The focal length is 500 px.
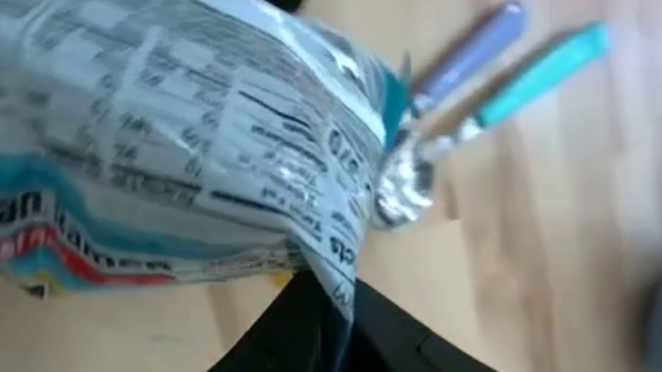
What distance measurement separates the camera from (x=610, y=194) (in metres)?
0.325

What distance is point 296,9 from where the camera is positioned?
0.204m

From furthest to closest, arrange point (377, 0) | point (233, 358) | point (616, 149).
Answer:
1. point (616, 149)
2. point (377, 0)
3. point (233, 358)

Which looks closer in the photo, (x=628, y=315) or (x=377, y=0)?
(x=377, y=0)

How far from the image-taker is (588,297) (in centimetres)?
31.2

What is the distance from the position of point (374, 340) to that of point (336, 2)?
176mm

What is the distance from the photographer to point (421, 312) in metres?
0.241

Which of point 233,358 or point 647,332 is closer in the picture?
point 233,358

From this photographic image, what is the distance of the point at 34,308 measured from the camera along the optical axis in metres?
0.153

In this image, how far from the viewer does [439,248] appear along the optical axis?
247 mm

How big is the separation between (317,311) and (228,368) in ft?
0.074

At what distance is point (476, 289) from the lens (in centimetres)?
26.1

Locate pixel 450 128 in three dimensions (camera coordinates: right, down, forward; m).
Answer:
(0.057, -0.027, 0.250)

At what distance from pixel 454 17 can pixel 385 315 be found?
8.13 inches

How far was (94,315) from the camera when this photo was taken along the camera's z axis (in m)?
0.163

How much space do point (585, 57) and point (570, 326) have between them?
15.4cm

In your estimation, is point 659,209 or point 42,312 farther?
point 659,209

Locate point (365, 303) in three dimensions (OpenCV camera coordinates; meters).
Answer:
(0.006, 0.021, 0.089)

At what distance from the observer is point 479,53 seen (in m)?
0.256

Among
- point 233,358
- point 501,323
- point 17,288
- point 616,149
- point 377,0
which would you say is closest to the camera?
point 233,358

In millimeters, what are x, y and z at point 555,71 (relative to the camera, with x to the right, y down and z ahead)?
(118, -61, 282)

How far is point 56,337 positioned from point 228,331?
0.061 m

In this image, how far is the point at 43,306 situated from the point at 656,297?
1.157 ft
